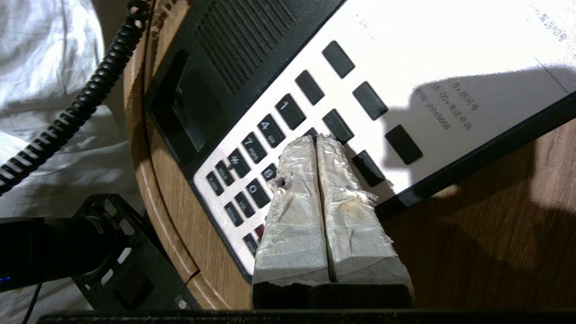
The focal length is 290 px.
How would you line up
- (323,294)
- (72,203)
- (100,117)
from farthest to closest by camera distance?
1. (72,203)
2. (100,117)
3. (323,294)

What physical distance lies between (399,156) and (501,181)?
0.193ft

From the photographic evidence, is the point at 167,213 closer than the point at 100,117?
Yes

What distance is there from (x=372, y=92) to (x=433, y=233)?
3.48 inches

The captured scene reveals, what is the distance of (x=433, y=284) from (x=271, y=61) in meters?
0.144

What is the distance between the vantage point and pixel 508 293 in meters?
0.139

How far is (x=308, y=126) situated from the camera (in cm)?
13.0

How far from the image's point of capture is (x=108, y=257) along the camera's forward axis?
439 millimetres

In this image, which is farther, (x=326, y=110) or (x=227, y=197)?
(x=227, y=197)

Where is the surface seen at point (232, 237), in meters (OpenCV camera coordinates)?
(-0.035, 0.045, 0.178)

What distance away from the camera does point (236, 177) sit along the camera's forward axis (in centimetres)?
16.5

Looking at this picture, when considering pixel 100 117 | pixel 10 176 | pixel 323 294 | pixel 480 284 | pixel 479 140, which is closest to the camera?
pixel 323 294

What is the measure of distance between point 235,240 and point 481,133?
139 mm

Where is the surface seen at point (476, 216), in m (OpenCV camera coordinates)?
(0.090, 0.025, 0.140)

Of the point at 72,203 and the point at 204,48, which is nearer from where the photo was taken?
the point at 204,48

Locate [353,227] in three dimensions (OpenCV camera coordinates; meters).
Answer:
(0.017, 0.017, 0.078)

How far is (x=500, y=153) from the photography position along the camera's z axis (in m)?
0.096

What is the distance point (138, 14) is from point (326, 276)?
0.240 metres

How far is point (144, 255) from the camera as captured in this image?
439 millimetres

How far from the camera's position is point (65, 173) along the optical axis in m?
0.456

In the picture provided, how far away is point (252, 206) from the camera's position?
0.535 feet

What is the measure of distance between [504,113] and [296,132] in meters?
0.078

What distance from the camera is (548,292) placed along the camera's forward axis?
0.131 metres
